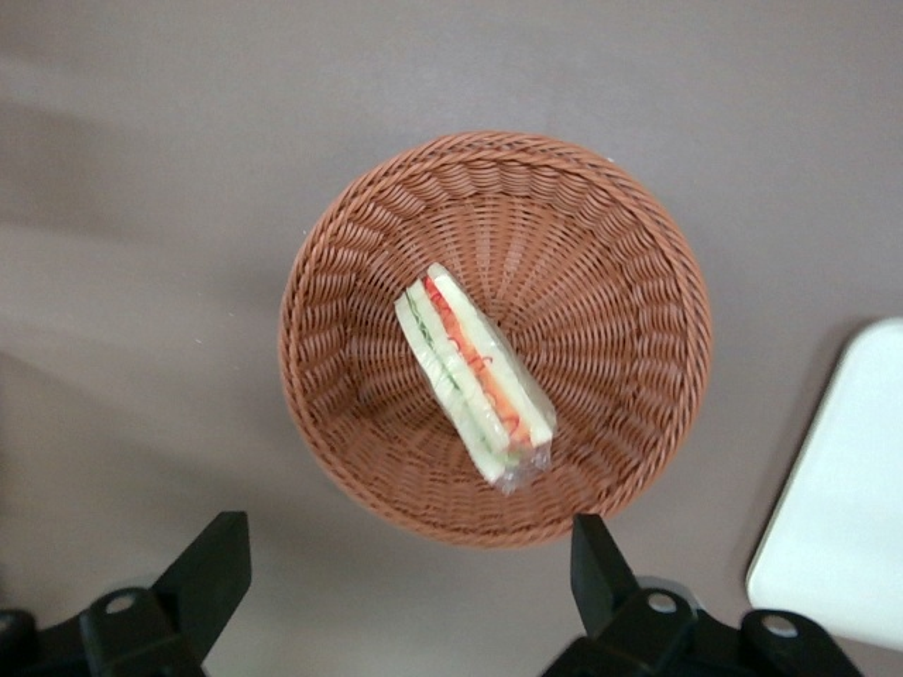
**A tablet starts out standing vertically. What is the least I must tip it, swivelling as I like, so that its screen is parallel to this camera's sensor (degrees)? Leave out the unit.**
76

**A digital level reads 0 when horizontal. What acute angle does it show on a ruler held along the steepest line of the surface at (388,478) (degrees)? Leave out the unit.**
59

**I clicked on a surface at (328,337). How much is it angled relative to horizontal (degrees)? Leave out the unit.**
63

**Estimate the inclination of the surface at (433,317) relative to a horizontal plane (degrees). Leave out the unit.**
49

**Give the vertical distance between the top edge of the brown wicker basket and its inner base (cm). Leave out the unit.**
4.5

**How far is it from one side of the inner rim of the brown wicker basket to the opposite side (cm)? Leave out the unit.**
27.3

